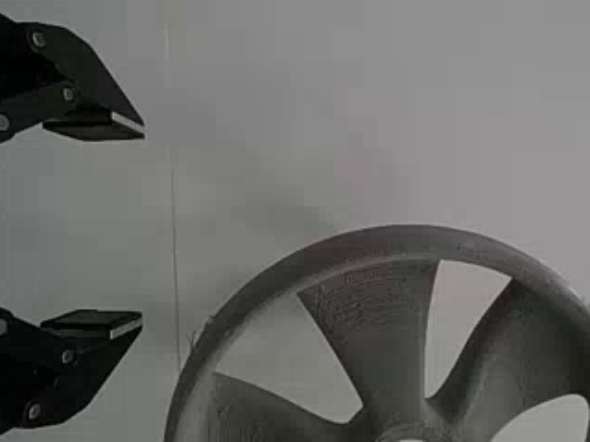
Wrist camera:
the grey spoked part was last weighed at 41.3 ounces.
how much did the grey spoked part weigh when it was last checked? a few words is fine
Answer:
41.3 ounces
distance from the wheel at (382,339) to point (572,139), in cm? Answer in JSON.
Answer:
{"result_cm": 33.1}
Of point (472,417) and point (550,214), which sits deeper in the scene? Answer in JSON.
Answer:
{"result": "point (550,214)"}
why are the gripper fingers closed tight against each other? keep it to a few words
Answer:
they aren't, they're wide open
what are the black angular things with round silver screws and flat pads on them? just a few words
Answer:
the gripper's two fingers
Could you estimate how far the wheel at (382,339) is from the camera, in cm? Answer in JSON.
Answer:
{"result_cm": 23.6}
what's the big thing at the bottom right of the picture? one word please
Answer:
wheel
